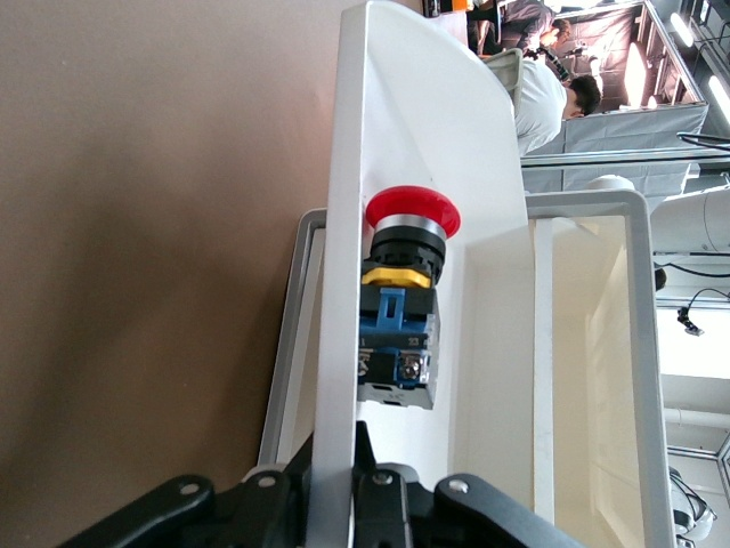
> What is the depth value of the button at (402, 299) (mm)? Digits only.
171
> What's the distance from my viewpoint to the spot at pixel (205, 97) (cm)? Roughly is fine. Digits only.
30
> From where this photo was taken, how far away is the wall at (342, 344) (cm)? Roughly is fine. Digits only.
14
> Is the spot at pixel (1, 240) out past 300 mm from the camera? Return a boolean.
false
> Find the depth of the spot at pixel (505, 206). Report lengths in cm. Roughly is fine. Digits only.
32
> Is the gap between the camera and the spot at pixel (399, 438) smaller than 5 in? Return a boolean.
false
